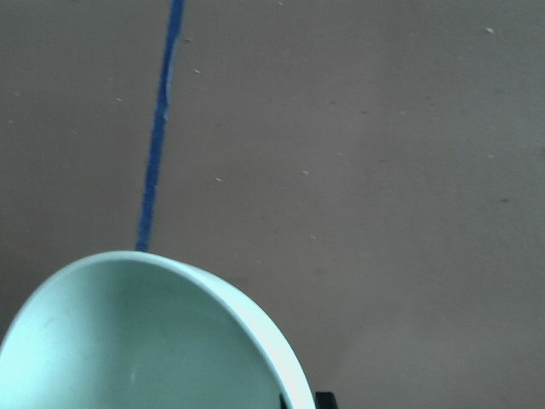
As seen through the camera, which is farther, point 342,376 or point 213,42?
point 213,42

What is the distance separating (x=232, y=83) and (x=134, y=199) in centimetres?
10.1

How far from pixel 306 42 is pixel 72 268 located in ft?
0.54

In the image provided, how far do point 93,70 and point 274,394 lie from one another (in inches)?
9.53

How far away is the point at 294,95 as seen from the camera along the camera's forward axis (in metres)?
0.22

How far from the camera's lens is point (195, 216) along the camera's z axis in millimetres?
244

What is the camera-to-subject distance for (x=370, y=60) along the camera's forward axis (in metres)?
0.20

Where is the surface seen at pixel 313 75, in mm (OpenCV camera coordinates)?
(22, -70, 215)

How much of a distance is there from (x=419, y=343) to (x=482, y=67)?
13.6cm

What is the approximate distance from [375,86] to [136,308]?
0.523 ft

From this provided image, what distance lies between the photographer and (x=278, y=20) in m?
0.22

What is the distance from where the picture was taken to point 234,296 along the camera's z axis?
6.54 inches

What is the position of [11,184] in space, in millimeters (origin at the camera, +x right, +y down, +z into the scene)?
(-206, -15, 308)

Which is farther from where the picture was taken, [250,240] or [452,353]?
[250,240]

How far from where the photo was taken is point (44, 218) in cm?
29.5

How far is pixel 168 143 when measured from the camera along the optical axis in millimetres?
252

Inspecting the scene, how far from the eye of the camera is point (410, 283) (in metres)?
0.20

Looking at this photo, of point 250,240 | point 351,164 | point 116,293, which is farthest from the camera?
point 250,240

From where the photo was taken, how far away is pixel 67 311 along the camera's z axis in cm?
17.4

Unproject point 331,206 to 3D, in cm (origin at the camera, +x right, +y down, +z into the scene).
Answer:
(3.1, 0.2, 21.1)

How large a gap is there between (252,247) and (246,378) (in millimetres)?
76

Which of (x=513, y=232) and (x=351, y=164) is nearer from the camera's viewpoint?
(x=513, y=232)

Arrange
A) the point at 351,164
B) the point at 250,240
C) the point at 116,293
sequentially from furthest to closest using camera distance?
1. the point at 250,240
2. the point at 351,164
3. the point at 116,293
